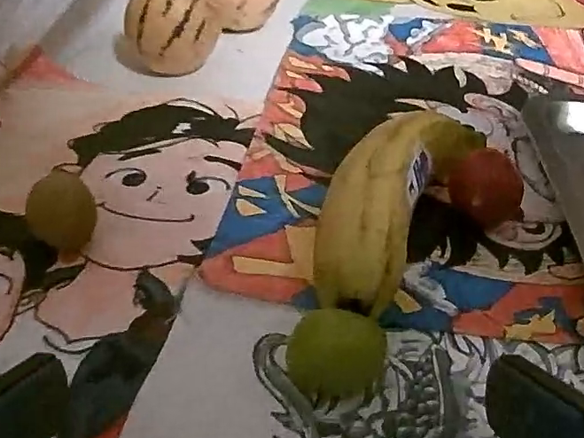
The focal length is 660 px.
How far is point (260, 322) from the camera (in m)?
0.20
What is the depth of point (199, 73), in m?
0.35
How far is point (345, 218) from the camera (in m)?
0.21
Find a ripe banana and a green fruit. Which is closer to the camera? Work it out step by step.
Ripe banana: at (361, 236), depth: about 19.7 cm
Green fruit: at (337, 352), depth: about 17.3 cm
Compare the depths: 17.3 < 19.7
Answer: green fruit
